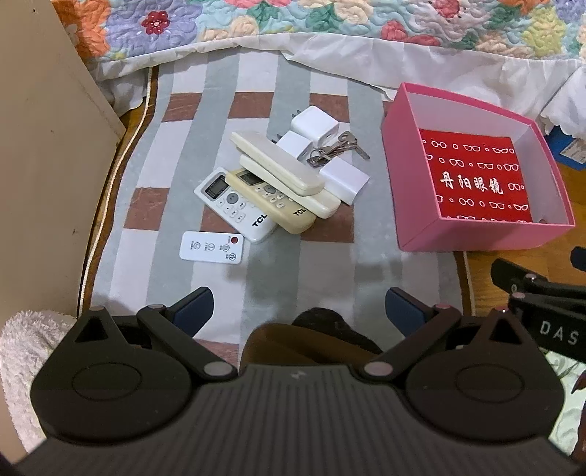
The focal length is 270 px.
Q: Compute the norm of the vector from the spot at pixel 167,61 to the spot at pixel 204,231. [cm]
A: 31.9 centimetres.
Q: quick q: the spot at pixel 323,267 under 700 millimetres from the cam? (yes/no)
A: Yes.
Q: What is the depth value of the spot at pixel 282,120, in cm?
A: 42.3 centimetres.
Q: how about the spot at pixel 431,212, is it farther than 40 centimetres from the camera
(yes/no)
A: No.
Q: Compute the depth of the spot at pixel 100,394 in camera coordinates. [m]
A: 0.042 metres.
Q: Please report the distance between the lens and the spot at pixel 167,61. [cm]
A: 38.3 centimetres.
